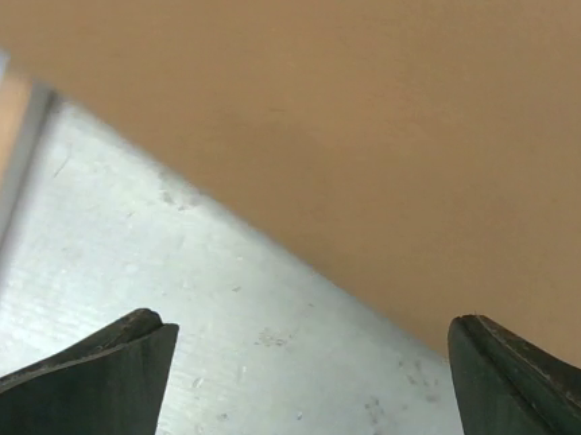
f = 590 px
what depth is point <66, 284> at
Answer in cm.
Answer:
28.9
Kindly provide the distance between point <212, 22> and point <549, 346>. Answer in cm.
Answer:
19.8
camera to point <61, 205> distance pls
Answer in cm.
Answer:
29.0
